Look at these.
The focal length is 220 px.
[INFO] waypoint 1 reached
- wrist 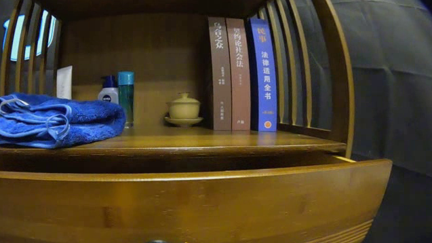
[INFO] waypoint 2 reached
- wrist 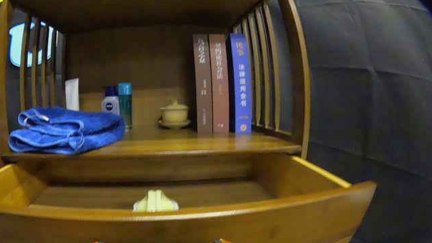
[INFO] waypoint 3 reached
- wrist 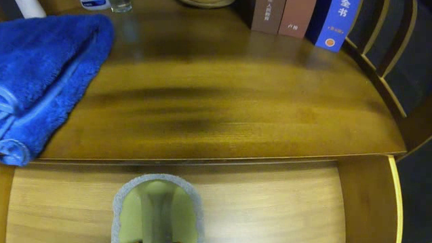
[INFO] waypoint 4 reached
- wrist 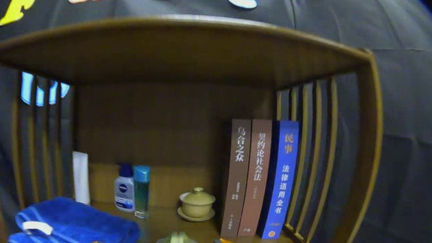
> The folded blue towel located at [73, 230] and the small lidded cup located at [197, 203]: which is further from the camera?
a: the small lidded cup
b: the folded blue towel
a
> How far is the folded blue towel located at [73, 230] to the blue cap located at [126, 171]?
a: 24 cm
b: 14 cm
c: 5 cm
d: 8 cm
a
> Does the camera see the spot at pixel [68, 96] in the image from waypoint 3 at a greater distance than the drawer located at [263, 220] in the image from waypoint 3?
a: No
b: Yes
a
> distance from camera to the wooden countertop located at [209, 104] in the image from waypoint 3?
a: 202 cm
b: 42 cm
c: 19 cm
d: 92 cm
c
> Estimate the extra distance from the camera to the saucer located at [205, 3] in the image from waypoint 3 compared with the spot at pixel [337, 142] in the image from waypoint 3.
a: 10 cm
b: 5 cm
a
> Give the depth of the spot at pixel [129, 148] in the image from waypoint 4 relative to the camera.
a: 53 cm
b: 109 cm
a
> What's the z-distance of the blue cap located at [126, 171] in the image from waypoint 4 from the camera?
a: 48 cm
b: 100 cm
a
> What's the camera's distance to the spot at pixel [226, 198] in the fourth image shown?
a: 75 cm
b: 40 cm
b
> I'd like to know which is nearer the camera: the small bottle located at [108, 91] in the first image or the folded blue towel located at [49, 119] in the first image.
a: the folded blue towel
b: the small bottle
a
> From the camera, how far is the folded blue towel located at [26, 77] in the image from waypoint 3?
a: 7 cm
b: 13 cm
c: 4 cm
b
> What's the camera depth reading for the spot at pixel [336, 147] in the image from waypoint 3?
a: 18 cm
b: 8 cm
a
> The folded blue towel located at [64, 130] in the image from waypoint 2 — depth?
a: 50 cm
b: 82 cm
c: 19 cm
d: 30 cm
d
